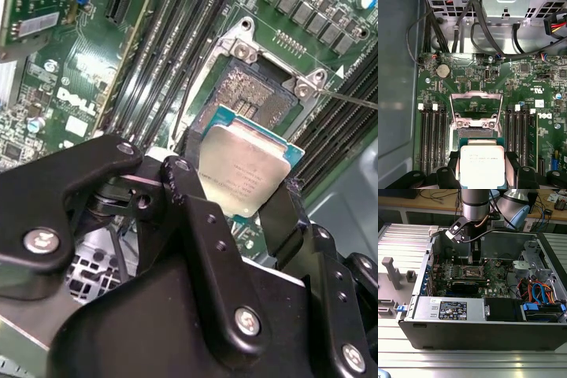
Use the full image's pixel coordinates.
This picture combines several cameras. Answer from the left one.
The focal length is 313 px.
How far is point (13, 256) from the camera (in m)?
0.055
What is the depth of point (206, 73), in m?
0.196
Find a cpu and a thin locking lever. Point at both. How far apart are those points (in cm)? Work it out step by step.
Cpu: pixel (242, 167), depth ~ 14.4 cm
Thin locking lever: pixel (359, 101), depth ~ 15.7 cm
Difference across the image ~ 7.0 cm
Depth difference = 15.7 - 14.4 = 1.3 cm
Total distance = sqrt(difference across the image**2 + depth difference**2) = sqrt(7.0**2 + 1.3**2) = 7.1 cm
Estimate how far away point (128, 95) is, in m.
0.203
